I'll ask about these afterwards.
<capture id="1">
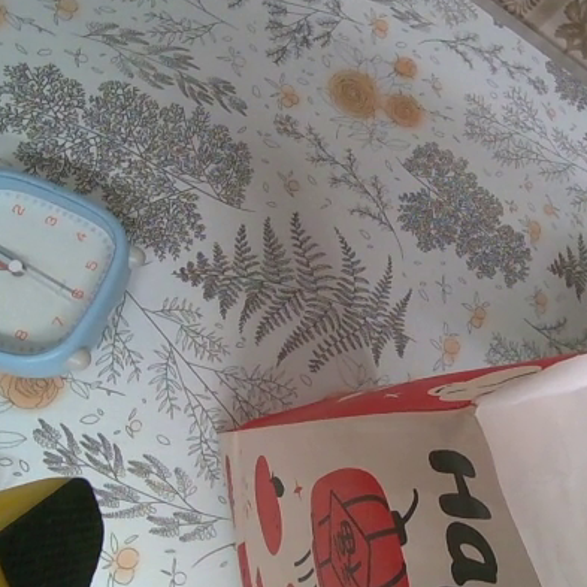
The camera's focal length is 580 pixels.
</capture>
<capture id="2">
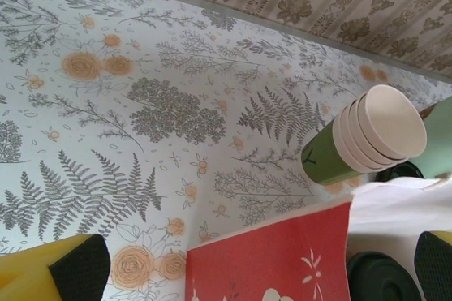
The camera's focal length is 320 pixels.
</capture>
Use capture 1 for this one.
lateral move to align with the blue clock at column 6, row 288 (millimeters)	left 177
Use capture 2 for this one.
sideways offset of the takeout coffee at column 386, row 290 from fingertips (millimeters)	right 115
